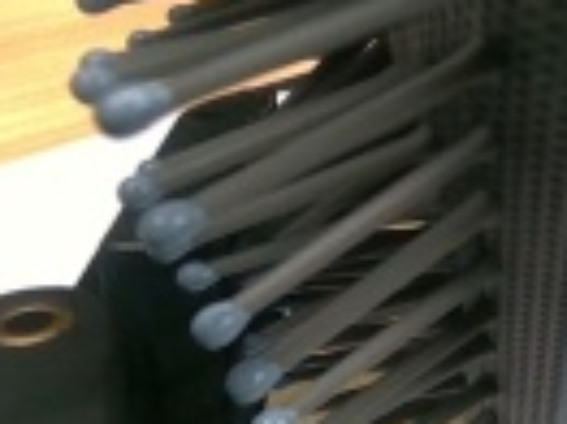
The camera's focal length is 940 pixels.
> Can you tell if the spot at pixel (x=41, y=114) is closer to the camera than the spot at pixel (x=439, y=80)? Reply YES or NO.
NO
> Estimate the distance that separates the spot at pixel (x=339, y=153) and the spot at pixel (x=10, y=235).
24 cm
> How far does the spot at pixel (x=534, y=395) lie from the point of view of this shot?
It's 8 cm away.
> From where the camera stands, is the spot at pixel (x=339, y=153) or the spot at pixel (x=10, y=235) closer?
The spot at pixel (x=339, y=153) is nearer the lens.
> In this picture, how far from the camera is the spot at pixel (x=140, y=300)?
Roughly 9 cm from the viewpoint.
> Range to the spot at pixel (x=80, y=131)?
Close to 34 cm.
